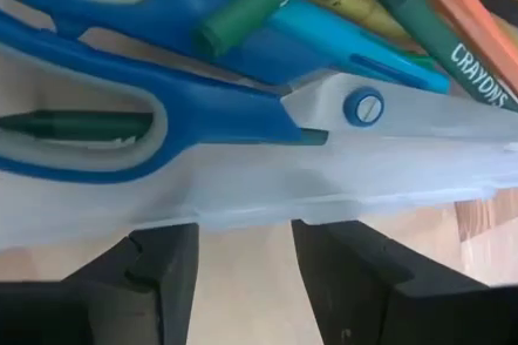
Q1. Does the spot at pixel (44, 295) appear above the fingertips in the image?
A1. no

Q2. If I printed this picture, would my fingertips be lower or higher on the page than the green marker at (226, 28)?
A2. lower

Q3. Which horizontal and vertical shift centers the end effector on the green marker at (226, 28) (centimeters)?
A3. 0.7 cm to the left / 4.9 cm up

